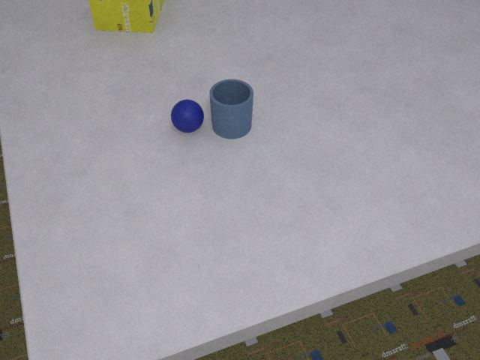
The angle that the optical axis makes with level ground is 48°.
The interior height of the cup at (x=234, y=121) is 5 centimetres.
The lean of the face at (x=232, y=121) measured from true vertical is 1°.
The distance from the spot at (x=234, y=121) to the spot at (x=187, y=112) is 6 centimetres.
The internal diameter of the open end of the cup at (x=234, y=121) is 4 centimetres.
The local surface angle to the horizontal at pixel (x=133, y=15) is 90°.
